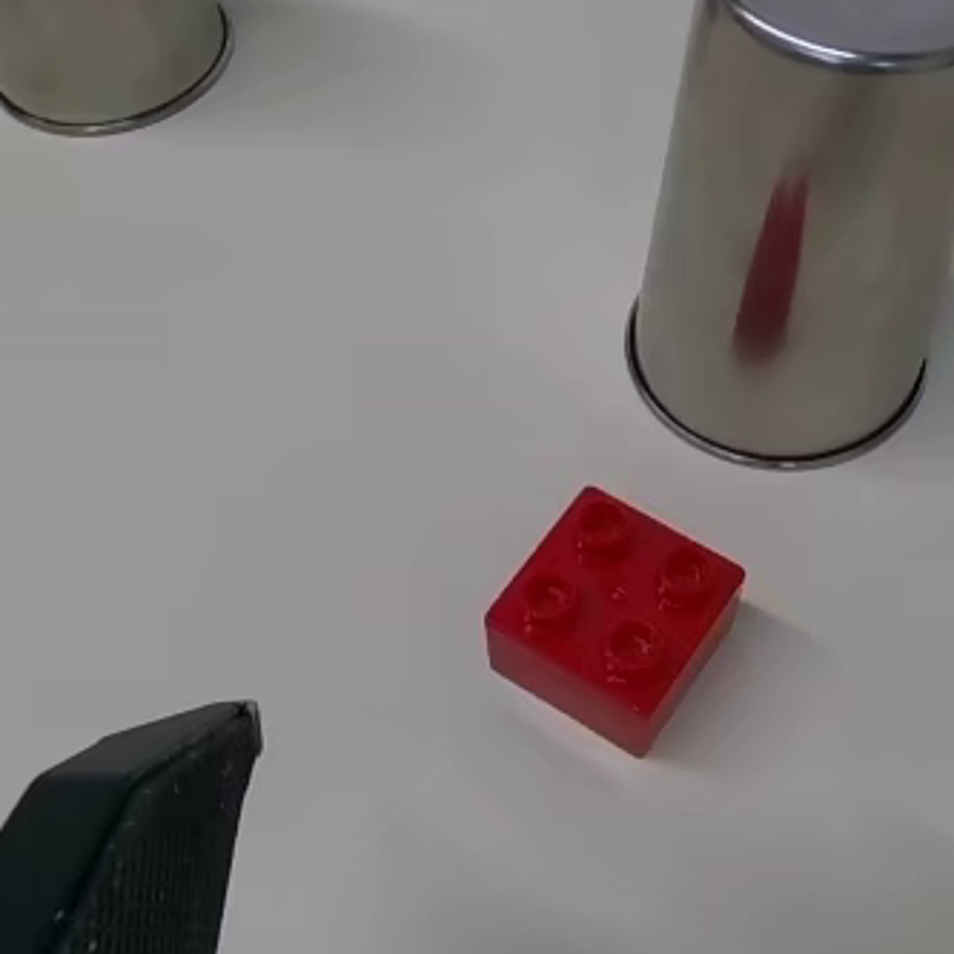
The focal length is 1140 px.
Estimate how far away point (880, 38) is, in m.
0.16
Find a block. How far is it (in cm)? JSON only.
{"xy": [617, 620], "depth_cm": 18.3}
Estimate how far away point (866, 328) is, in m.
0.20
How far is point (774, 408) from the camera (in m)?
0.21
